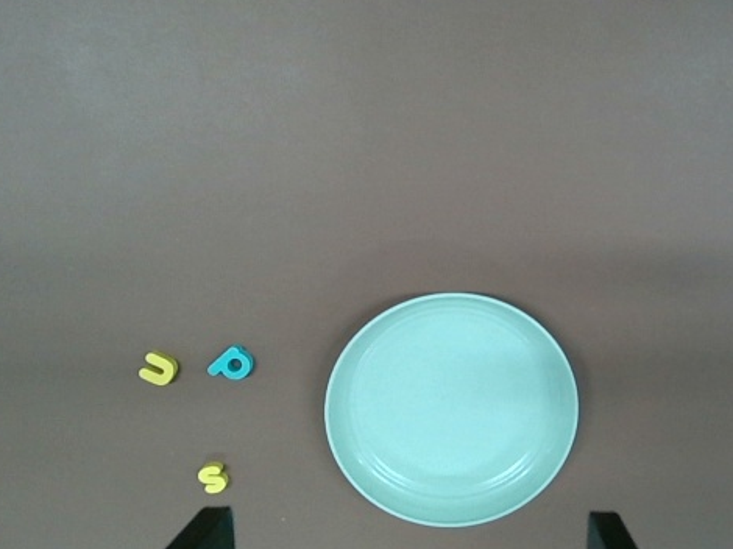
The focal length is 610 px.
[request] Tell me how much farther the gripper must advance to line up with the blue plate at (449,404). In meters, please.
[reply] ~0.323 m.
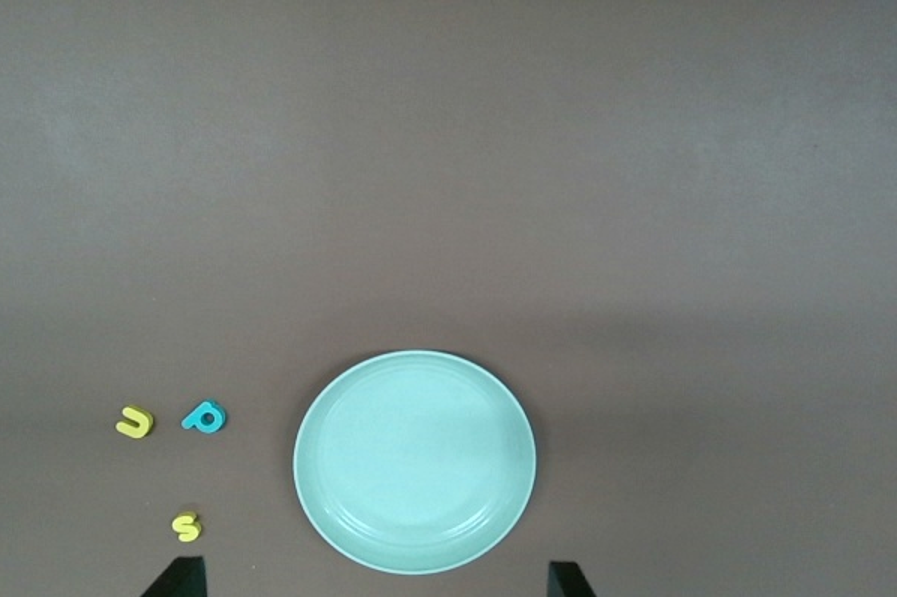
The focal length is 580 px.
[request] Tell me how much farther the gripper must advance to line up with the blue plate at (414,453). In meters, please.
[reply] ~0.326 m.
